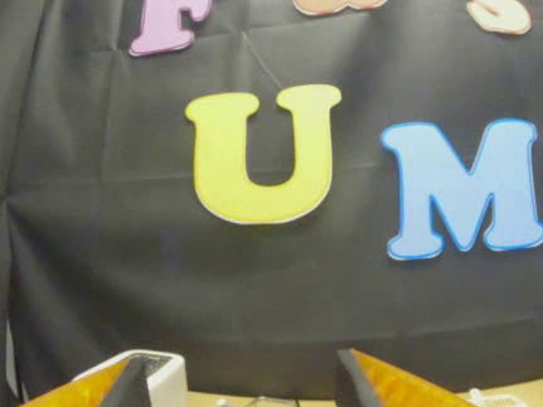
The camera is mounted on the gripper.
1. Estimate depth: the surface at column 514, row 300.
~729 mm.
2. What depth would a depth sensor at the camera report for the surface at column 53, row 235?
~896 mm.
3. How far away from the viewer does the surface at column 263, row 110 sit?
~889 mm.
